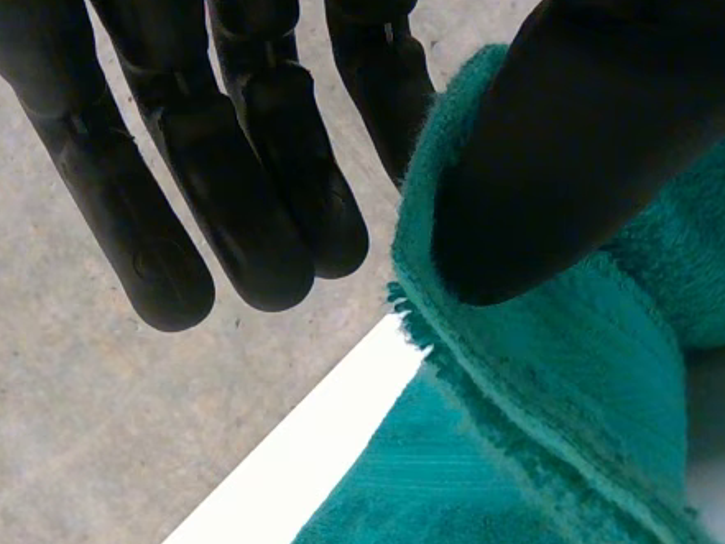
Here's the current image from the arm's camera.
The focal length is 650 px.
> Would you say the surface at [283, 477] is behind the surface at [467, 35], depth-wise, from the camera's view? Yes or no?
no
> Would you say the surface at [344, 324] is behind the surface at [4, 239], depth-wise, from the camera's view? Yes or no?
yes
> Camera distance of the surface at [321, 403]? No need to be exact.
58 centimeters, roughly.
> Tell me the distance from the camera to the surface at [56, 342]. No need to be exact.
I'd say 57 centimeters.
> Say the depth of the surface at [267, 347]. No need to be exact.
63 centimeters from the camera.
